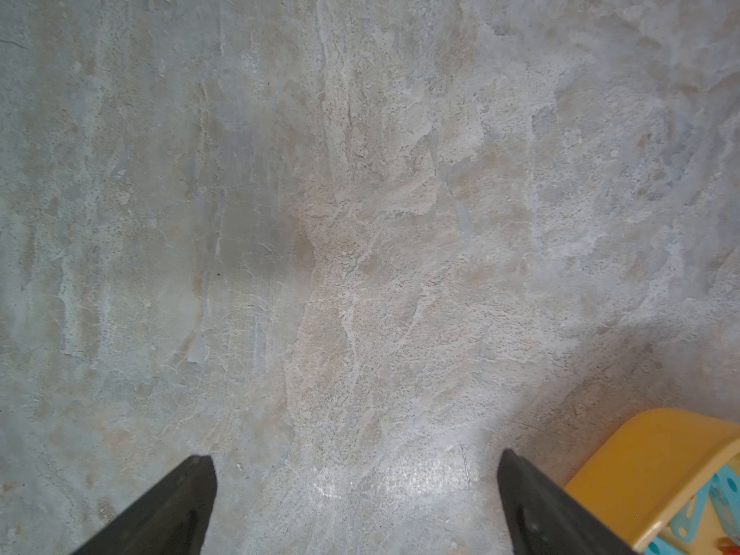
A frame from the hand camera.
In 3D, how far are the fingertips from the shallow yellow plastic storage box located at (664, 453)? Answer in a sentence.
The fingertips are 181 mm from the shallow yellow plastic storage box.
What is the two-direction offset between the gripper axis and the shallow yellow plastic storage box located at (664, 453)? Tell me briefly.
It's 163 mm right and 61 mm down.
